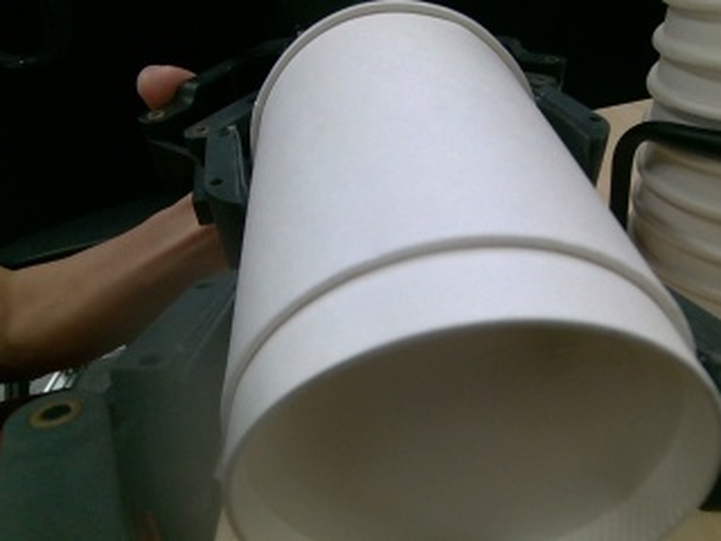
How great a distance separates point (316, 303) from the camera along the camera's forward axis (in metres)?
0.06

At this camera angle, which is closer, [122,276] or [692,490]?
[692,490]

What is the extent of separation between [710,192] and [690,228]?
0.045ft

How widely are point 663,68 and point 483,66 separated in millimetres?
95

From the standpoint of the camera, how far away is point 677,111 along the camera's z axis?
0.14 meters

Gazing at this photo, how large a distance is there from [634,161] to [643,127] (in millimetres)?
34

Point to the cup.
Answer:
[433,226]

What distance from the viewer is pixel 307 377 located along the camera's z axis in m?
0.05

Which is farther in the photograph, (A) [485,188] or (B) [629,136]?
(B) [629,136]

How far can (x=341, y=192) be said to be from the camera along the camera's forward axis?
0.06 meters

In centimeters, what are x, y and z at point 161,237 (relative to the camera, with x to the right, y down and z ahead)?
(-11.6, -1.9, 29.0)

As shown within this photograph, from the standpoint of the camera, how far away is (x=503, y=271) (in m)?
0.05

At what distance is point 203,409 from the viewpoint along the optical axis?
0.07 metres

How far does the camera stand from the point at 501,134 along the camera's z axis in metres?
0.07

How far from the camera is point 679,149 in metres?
0.14

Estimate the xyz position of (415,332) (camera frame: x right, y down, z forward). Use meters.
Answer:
(0.005, 0.006, 0.046)

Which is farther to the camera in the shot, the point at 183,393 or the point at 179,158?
the point at 179,158

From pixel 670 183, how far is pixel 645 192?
15 mm
